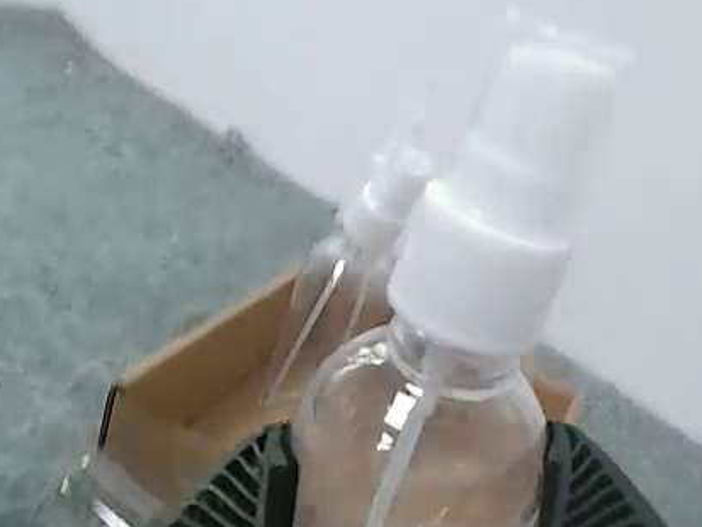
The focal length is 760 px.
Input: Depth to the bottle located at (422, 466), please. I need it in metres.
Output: It's 0.115 m away.
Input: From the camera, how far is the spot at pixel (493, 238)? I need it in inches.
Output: Maybe 3.9 in.
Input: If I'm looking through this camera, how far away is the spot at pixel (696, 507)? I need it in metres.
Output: It's about 0.389 m away.
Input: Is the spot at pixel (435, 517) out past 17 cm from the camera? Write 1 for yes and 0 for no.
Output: 0
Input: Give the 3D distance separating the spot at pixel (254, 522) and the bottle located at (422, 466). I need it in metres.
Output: Roughly 0.026 m in a straight line.
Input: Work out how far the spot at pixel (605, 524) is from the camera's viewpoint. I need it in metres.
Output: I'd estimate 0.097 m.
